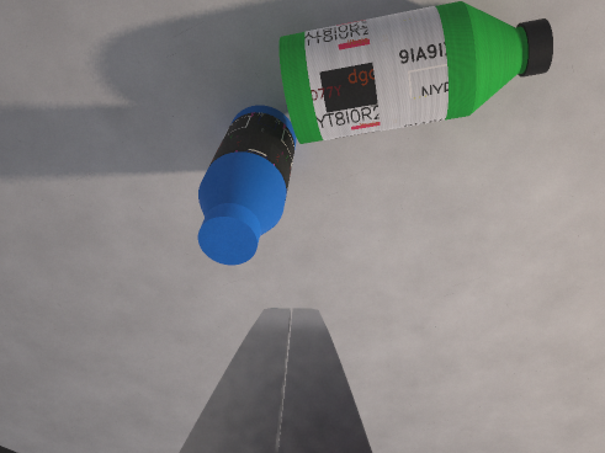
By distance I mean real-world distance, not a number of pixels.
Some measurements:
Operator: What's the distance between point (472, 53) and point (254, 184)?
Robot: about 0.135 meters
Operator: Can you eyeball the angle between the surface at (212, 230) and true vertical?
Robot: about 90 deg
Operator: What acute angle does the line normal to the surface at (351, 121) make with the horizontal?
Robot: about 62 deg
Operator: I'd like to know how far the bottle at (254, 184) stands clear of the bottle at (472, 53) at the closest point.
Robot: about 0.010 meters
